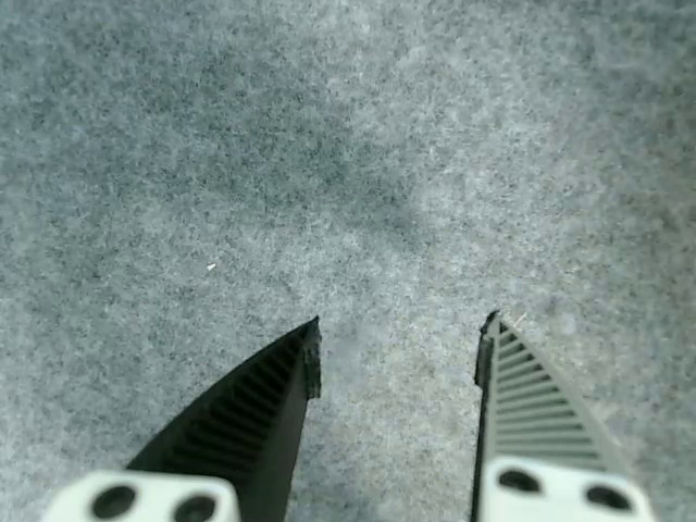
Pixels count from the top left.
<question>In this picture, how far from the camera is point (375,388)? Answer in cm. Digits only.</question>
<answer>16.2</answer>
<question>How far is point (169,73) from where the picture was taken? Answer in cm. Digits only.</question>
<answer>15.3</answer>
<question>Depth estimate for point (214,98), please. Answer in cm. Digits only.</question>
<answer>15.3</answer>
